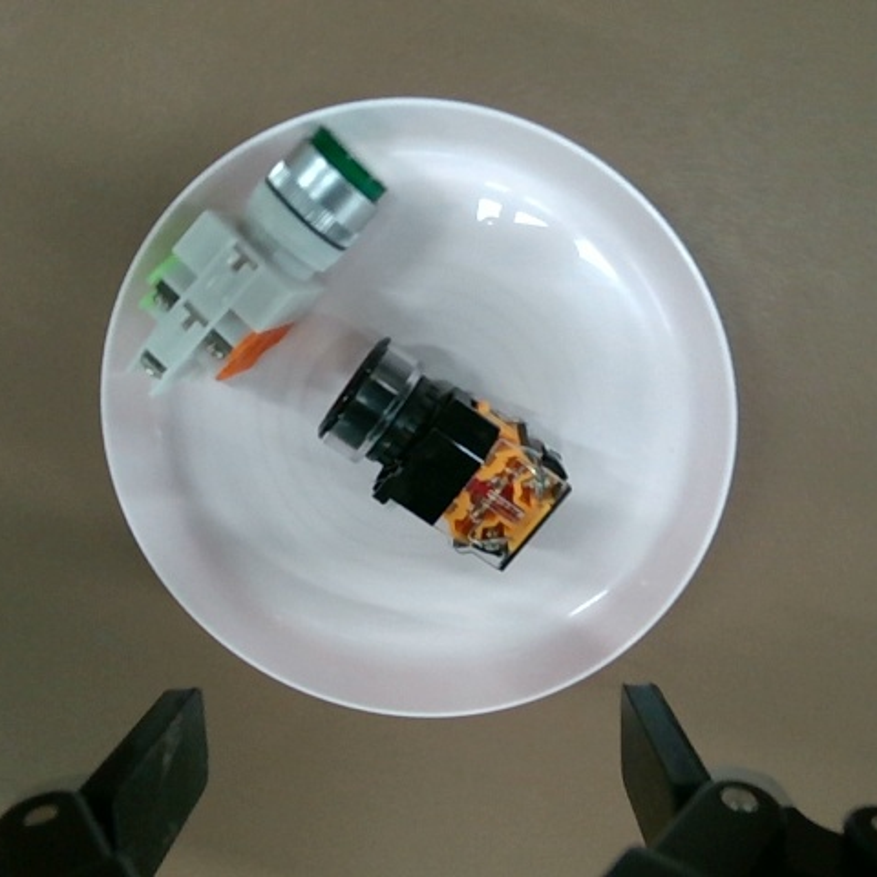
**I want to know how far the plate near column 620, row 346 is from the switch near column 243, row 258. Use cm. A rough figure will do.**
11 cm.

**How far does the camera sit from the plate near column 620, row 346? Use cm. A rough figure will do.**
21 cm.

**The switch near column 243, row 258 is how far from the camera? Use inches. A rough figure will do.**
7 in.

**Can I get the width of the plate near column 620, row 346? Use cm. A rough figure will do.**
18 cm.

